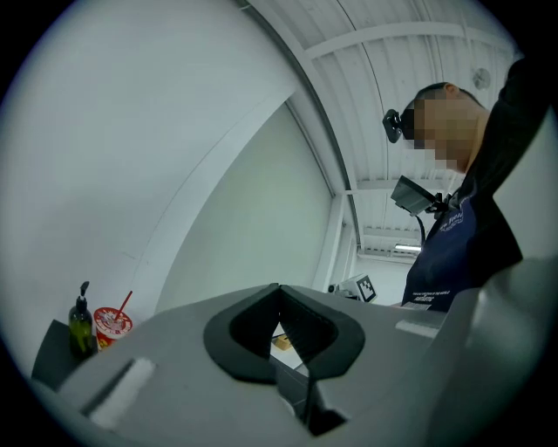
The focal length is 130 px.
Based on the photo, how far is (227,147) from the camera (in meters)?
0.47

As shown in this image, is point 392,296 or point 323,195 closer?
point 323,195

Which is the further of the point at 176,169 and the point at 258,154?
the point at 258,154

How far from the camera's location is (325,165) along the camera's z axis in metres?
1.52

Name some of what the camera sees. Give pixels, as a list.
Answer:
- dark soap bottle [80,319]

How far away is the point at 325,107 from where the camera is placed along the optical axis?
3.210ft

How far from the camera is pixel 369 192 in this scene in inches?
69.79

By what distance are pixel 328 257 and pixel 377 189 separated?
125.9cm

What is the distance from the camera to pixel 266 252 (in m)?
0.89

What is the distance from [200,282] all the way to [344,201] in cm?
218.6

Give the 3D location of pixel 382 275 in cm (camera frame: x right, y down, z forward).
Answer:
(328.3, 169.7, 334.3)

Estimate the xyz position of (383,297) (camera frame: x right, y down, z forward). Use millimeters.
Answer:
(3136, 2259, 2990)

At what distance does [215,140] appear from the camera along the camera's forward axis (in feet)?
1.43

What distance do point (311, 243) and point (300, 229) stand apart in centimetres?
31.0

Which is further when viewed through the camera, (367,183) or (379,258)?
(379,258)

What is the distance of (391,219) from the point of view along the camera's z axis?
2.30 m

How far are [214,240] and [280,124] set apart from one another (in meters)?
1.00

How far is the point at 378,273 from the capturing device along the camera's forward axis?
3.43 metres
